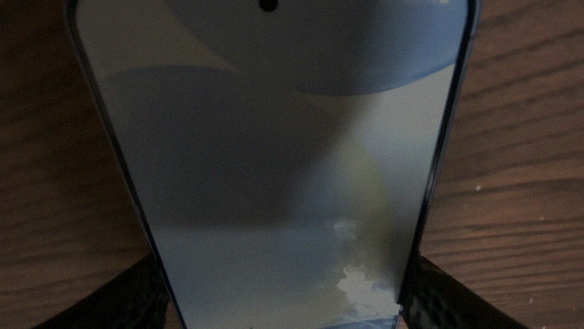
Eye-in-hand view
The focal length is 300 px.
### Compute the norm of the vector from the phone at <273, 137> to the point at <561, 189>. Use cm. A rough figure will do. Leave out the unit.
8

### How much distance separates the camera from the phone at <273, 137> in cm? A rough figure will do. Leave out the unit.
7

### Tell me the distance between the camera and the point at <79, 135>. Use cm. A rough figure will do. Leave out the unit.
7

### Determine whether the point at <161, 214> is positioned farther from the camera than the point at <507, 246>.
No.

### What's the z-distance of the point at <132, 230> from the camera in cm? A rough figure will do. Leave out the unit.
9

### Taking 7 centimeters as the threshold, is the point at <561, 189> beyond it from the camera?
Yes.

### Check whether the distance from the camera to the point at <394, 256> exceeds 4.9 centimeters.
Yes.

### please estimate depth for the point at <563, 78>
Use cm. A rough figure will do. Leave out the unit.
7

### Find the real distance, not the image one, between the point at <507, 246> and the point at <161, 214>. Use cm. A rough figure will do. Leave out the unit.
11

